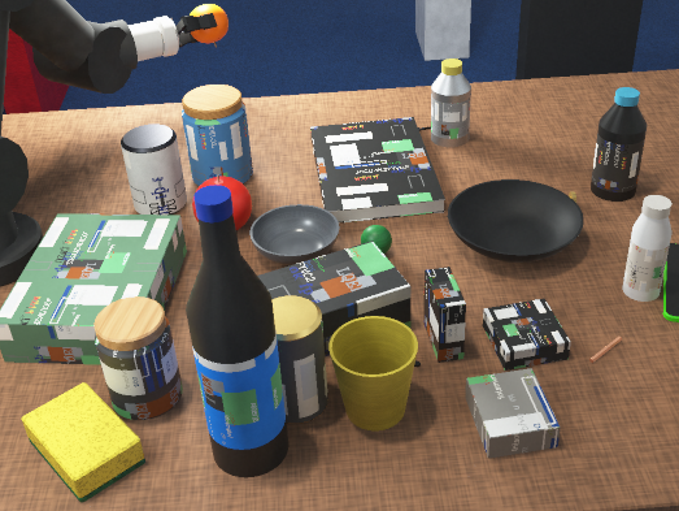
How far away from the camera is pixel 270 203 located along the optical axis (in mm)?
1271

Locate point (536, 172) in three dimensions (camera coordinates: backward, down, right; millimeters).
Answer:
(-1304, -120, 284)

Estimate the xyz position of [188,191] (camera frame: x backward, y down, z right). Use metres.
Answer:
(-1.306, -0.091, -0.216)

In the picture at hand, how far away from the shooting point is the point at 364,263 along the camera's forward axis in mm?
1048

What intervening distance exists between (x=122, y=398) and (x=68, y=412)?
0.054 meters

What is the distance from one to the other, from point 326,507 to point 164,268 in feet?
1.237

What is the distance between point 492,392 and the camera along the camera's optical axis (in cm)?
92.0

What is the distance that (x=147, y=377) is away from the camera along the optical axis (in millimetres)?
914

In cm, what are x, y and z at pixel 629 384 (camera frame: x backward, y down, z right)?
(-96.1, 13.6, 30.6)

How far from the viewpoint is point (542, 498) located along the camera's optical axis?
2.787ft

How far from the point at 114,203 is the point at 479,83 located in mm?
646

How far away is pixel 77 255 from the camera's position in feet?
3.588

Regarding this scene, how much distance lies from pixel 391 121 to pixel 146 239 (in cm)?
46.8

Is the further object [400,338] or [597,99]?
[597,99]

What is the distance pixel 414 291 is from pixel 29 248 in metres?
0.489

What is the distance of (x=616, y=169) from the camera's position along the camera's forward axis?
1206mm

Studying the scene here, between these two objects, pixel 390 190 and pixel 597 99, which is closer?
pixel 390 190

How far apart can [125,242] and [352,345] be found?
0.341 meters

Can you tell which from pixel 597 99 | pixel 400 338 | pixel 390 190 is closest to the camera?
pixel 400 338

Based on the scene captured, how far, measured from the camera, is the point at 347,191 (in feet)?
4.093

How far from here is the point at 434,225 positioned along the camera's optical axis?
1210 millimetres

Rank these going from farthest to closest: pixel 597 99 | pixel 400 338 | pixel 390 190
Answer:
1. pixel 597 99
2. pixel 390 190
3. pixel 400 338
